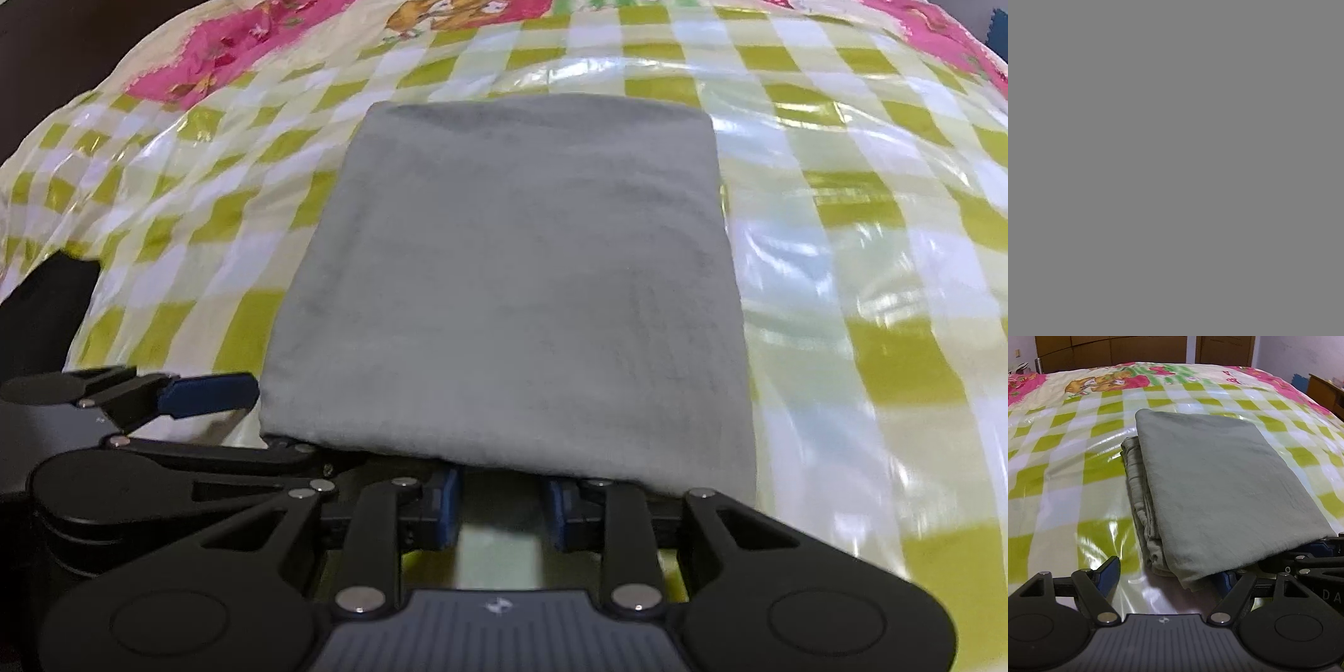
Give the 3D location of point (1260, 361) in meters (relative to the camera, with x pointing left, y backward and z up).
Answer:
(-1.390, -2.265, 2.305)

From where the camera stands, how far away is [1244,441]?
8.82 inches

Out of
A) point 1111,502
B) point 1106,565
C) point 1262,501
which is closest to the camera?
point 1106,565

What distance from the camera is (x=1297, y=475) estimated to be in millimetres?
267

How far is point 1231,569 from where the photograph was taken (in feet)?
0.38

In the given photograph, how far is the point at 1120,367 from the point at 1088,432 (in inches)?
32.29

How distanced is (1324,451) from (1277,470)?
0.857 feet

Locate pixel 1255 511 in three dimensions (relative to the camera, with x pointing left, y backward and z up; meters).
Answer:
(-0.067, -0.155, -0.006)

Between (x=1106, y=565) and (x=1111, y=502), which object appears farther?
(x=1111, y=502)

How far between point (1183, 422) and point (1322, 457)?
30.3 centimetres

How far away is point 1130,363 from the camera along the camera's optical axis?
3.041 ft

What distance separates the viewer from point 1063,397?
1.638 feet

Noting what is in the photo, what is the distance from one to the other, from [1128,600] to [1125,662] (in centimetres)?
11.0

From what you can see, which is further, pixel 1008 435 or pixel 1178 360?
pixel 1178 360

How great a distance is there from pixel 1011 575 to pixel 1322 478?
46.4 centimetres

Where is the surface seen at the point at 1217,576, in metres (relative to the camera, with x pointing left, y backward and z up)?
(-0.028, -0.117, -0.046)

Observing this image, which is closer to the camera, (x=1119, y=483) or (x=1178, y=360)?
(x=1119, y=483)

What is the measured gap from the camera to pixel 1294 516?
156 millimetres

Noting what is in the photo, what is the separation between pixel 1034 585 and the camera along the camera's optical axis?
2.63 inches

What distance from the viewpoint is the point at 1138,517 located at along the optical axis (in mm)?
185

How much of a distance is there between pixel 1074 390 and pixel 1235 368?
107.3 centimetres

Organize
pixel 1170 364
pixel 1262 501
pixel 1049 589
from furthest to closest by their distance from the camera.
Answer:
pixel 1170 364, pixel 1262 501, pixel 1049 589

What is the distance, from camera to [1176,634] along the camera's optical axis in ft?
0.16
